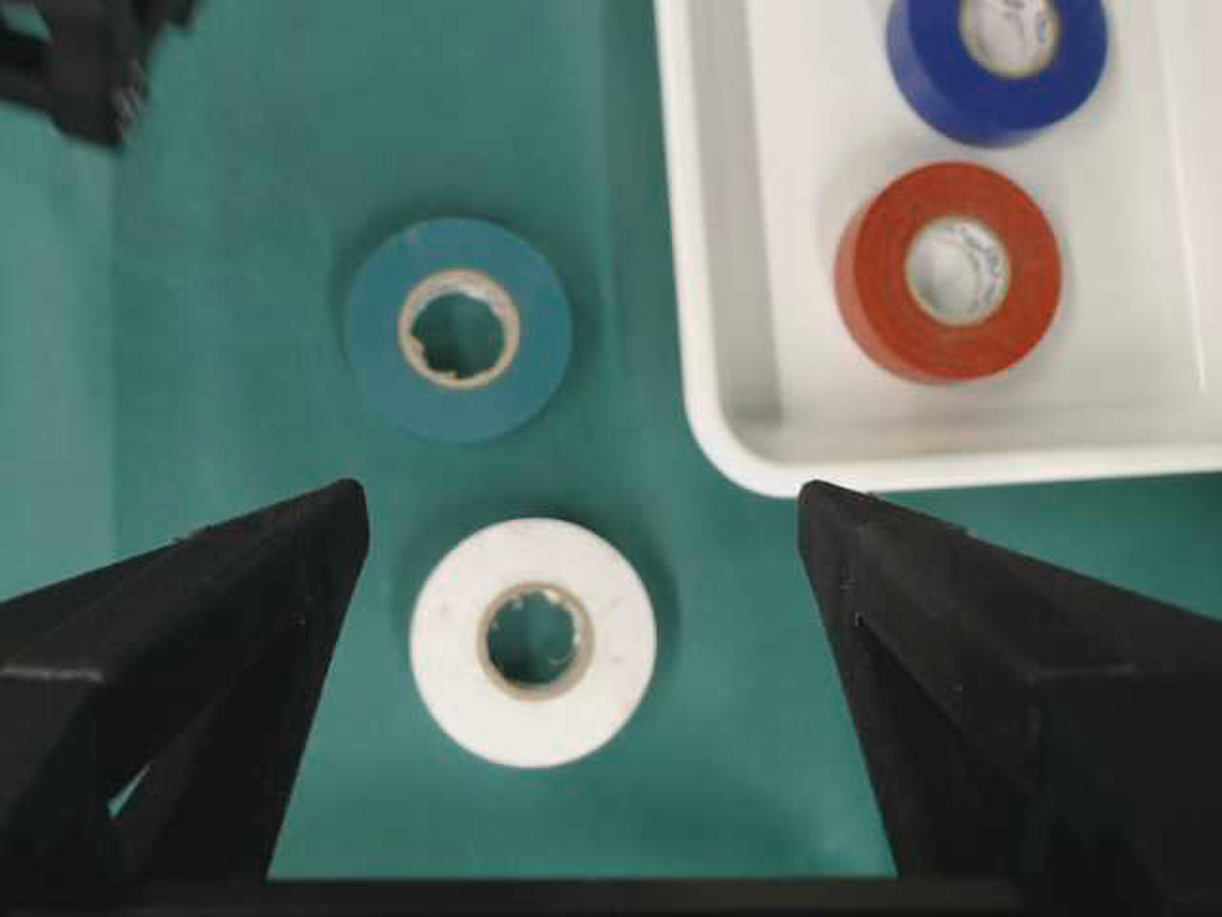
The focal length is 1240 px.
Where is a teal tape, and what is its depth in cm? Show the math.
Position in the image: (478, 409)
Endpoints: (408, 230), (508, 430)
Span in the image = √((508 - 408)² + (430 - 230)²) = 224 px
Actual span ≈ 6.9 cm
Distance from the camera = focal length × actual span / span in the image = 1240 × 6.9 / 224 = 38.2 cm
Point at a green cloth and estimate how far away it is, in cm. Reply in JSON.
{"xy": [180, 392], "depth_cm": 38.1}
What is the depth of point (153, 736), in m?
0.101
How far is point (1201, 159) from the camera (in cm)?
44.4
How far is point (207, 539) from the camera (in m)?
0.126
